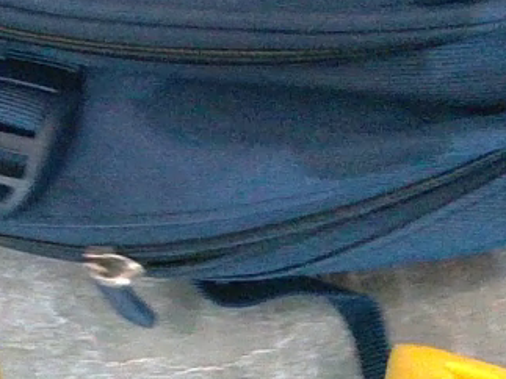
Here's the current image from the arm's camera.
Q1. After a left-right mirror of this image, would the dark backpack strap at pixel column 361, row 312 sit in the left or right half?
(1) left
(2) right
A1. (1) left

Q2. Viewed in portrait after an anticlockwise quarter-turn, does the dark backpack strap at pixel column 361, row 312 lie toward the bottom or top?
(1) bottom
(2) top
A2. (2) top

